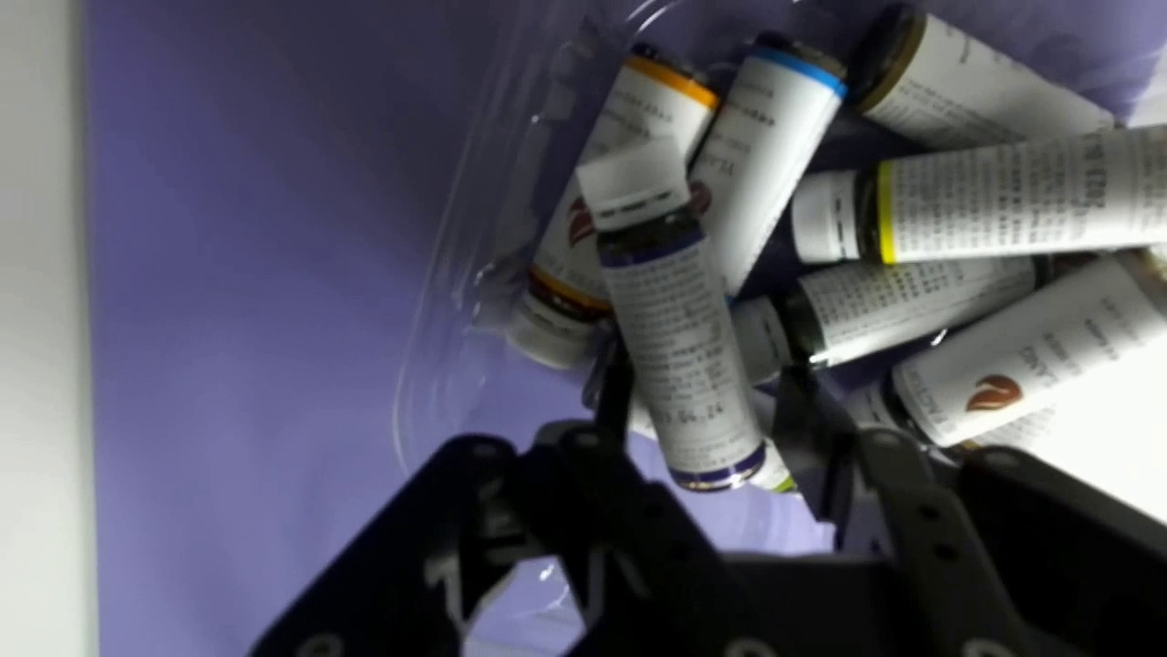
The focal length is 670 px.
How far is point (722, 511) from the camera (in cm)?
20.4
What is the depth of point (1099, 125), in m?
0.149
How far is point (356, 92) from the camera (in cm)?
16.8
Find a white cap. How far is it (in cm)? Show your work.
Location: (634, 185)
Endpoints: (585, 200), (684, 167)
Span in pixels = sqrt((684 - 585)^2 + (200 - 167)^2) = 104 px
Physical span: about 2.1 cm
Depth = focal length * physical span / span in pixels = 670 * 2.1 / 104 = 13.5 cm
